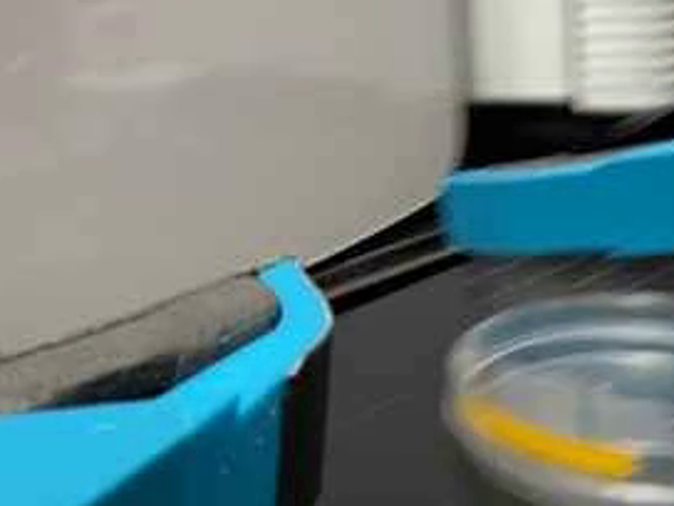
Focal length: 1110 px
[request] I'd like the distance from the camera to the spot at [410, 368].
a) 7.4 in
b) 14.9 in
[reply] b)
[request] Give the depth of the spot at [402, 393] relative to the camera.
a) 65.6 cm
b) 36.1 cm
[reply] b)
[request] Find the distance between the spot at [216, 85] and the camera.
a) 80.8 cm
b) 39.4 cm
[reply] b)
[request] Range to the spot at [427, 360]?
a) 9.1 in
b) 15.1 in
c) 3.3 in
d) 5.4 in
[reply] b)
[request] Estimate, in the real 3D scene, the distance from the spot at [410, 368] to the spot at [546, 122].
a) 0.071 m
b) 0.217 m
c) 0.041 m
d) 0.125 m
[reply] b)
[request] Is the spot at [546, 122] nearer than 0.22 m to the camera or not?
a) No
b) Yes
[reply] a)
